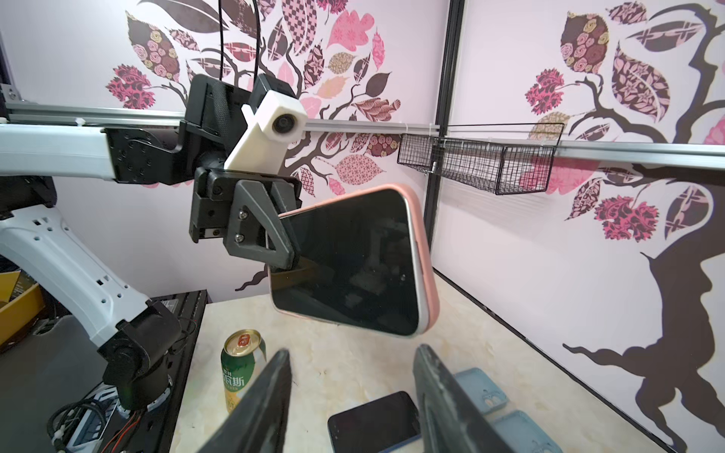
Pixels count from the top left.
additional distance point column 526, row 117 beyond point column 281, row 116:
39.7 centimetres
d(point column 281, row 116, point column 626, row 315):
66.8 centimetres
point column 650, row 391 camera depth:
44.0 centimetres
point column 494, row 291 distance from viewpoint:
71.0 centimetres
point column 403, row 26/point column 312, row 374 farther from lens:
Point column 403, row 26
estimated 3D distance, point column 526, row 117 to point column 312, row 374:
71.0 centimetres
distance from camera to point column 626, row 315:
46.7 centimetres
